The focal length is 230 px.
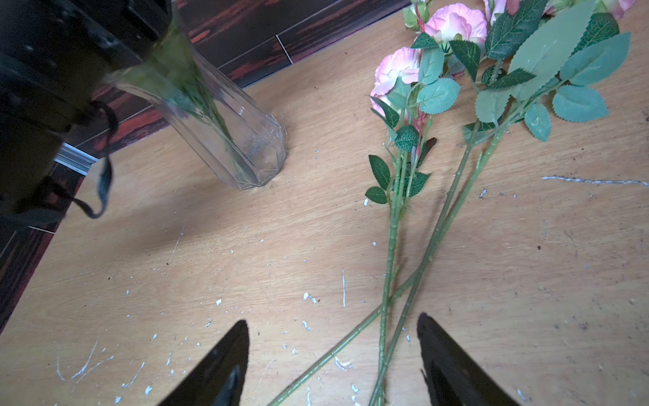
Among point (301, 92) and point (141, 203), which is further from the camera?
point (141, 203)

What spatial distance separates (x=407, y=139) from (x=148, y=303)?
1.316ft

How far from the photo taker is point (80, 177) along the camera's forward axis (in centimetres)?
64.4

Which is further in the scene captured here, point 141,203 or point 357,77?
point 141,203

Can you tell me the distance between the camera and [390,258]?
0.667 feet

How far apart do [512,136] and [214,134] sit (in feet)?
1.03

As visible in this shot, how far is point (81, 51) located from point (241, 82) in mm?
396

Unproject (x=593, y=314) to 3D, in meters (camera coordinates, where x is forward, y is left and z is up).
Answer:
(0.151, -0.178, -0.071)

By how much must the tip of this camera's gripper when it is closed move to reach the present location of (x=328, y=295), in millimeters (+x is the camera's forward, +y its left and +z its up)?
(132, 0, -37)

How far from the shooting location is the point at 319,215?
271mm

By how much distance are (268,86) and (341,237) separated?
0.34 meters

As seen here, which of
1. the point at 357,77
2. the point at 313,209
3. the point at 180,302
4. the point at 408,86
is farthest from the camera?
the point at 357,77

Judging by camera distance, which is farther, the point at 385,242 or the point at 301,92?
the point at 301,92

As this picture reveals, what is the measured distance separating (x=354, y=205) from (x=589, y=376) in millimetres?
203

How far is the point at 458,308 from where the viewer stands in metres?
0.18

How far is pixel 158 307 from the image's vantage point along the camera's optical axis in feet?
1.02

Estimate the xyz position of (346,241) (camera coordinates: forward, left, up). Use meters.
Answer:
(0.243, -0.020, -0.040)

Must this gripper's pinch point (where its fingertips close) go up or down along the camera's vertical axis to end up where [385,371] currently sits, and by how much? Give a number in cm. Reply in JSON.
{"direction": "down", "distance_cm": 7.4}

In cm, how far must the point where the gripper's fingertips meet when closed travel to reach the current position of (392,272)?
13.3

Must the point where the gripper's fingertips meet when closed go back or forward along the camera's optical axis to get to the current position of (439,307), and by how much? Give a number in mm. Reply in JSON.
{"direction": "forward", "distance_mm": 91}

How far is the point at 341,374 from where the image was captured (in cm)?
19.4

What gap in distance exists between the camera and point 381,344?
187mm

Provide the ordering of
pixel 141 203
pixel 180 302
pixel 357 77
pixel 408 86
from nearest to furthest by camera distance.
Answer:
pixel 408 86, pixel 180 302, pixel 357 77, pixel 141 203

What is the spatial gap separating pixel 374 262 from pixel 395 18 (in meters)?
0.38

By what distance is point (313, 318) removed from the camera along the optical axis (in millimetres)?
223

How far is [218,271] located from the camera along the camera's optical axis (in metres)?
0.30

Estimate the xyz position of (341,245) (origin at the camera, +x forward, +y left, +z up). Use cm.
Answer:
(24.4, -1.4, -4.4)
